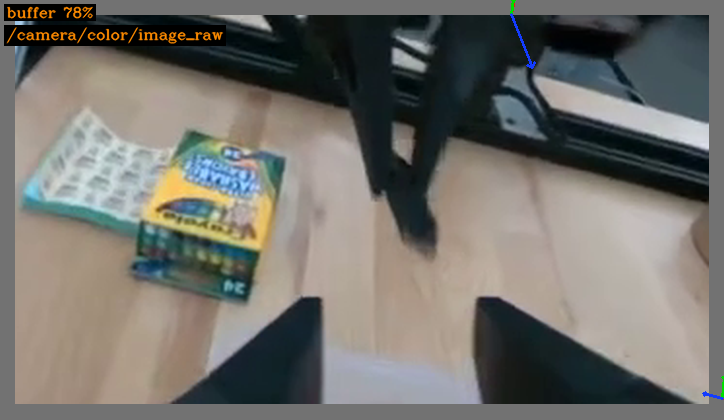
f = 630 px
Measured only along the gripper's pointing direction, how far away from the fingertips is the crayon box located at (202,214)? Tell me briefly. 25.5 centimeters ahead.
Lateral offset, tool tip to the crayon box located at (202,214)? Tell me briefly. Should be 9.1 centimeters left.
